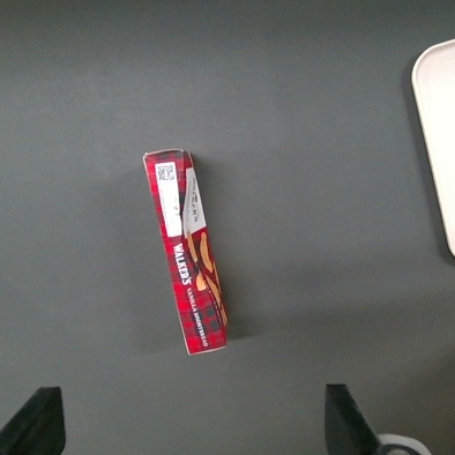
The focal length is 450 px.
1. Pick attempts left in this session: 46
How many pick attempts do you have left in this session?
46 pick attempts
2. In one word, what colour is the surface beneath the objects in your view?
Grey
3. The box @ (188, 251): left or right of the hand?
left
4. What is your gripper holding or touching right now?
My gripper isn't holding or touching anything.
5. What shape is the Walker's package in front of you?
A long, narrow rectangular box
